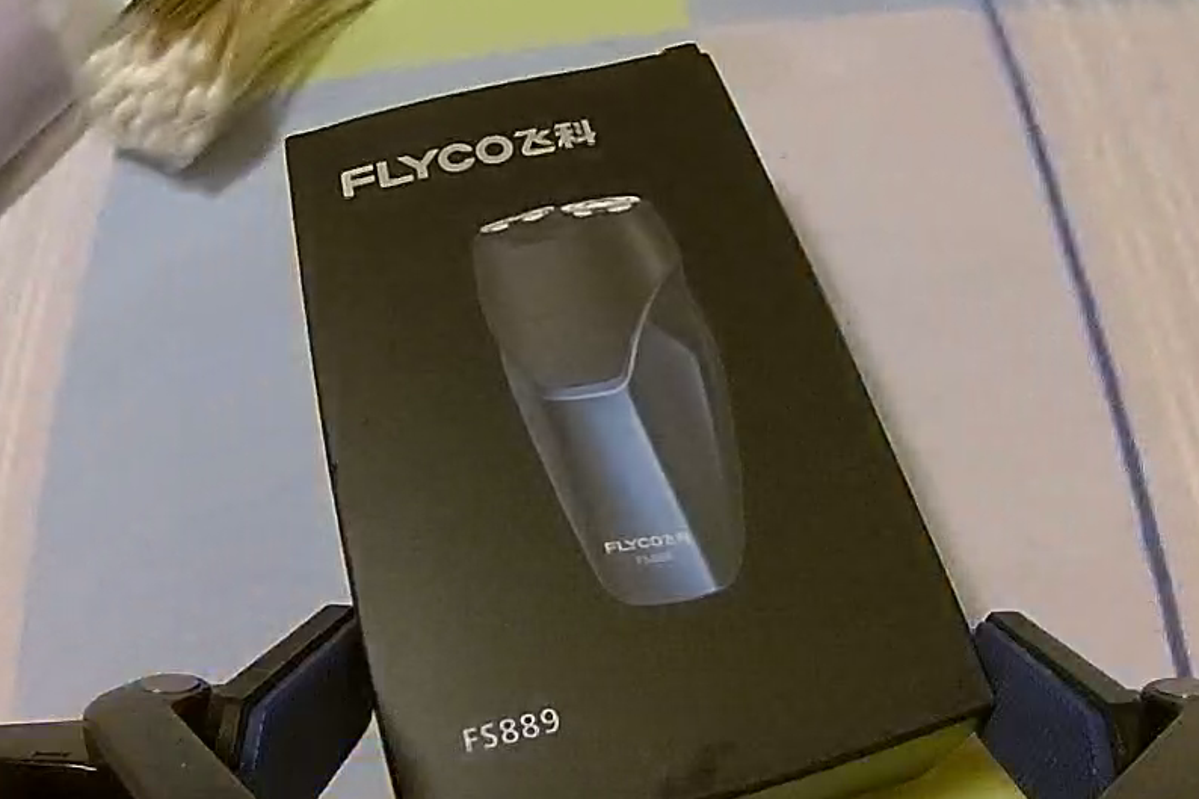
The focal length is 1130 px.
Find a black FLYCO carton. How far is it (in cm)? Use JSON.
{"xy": [656, 597], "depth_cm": 12.9}
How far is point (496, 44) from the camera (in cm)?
26.3
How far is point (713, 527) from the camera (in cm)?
13.3
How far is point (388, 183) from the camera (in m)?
0.161
